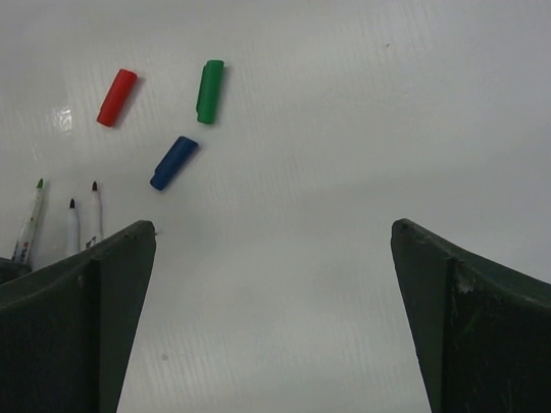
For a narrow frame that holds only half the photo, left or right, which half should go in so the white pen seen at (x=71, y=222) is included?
Left
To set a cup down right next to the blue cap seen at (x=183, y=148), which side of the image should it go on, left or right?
Left
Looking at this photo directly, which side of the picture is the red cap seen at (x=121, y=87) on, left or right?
Left
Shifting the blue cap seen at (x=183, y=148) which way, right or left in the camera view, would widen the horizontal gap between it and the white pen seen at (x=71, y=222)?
Right
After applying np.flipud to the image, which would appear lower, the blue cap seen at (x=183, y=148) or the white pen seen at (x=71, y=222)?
The blue cap
